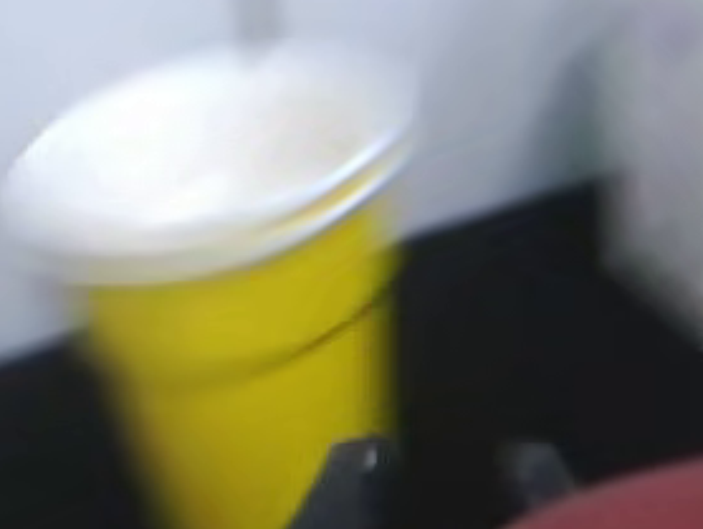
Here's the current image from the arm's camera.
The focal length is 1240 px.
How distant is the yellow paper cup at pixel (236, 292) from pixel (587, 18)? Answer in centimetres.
17.5
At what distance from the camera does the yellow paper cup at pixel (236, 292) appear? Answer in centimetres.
21.3
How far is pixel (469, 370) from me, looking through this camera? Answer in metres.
0.298
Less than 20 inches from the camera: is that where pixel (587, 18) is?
yes
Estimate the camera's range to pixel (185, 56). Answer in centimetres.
31.5
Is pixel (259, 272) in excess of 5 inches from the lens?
yes
